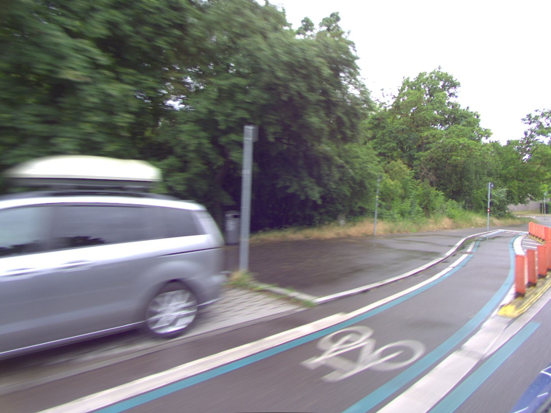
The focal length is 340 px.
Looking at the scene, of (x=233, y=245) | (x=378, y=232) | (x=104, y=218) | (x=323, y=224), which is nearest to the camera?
(x=104, y=218)

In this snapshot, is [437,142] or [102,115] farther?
[437,142]

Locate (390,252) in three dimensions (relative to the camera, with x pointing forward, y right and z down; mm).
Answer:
(9820, 3297, 1276)

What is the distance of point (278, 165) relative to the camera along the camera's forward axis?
41.0 ft

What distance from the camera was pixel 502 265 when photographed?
8.40 m

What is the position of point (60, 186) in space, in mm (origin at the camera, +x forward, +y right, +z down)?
(4101, -2574, -230)

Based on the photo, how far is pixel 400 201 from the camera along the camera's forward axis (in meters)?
19.2

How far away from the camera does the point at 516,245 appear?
42.8ft

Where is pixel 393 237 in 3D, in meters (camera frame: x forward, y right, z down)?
(14.27, 4.93, 1.25)

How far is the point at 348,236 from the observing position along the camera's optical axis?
14.3m

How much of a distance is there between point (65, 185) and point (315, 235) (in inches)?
409

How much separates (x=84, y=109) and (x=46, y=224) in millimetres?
4887

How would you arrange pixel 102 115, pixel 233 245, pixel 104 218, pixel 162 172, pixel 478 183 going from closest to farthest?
pixel 104 218 < pixel 102 115 < pixel 162 172 < pixel 233 245 < pixel 478 183

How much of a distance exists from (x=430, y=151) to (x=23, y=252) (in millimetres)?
35013

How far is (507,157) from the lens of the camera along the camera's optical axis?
101 ft

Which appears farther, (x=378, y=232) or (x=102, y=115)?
(x=378, y=232)

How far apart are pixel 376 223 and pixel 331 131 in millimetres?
6096

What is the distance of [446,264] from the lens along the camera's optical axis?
859 cm

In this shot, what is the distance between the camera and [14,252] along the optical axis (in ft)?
10.1

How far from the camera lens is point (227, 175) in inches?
621

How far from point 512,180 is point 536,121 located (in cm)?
699

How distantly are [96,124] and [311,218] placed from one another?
927 centimetres

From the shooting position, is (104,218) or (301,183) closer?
(104,218)
